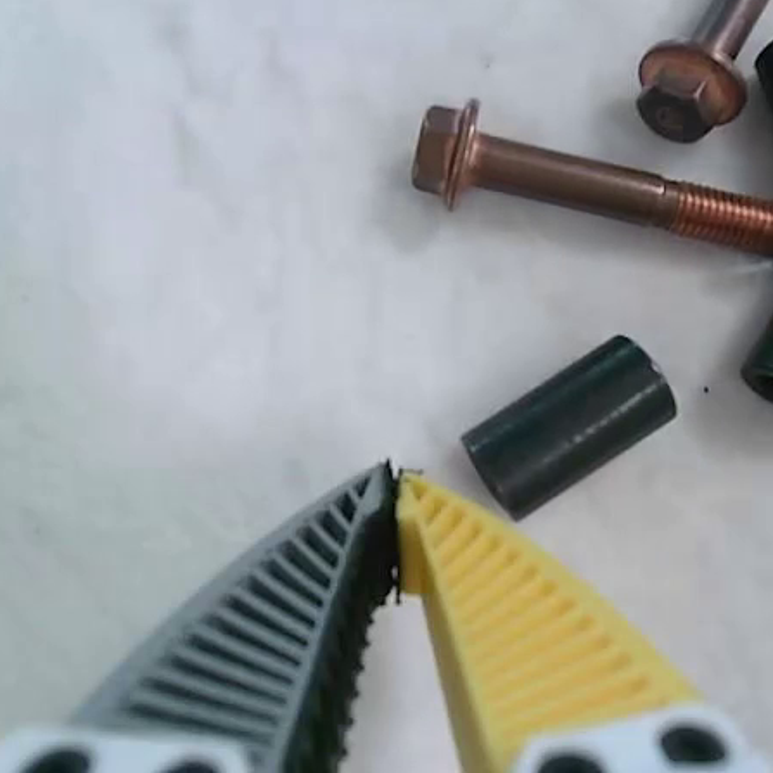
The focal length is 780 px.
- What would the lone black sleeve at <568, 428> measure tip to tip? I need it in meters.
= 0.038
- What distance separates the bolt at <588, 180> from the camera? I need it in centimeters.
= 14.7
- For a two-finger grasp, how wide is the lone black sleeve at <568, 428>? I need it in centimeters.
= 1.8
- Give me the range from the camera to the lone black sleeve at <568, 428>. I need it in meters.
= 0.141
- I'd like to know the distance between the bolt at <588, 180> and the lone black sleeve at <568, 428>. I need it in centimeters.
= 4.7
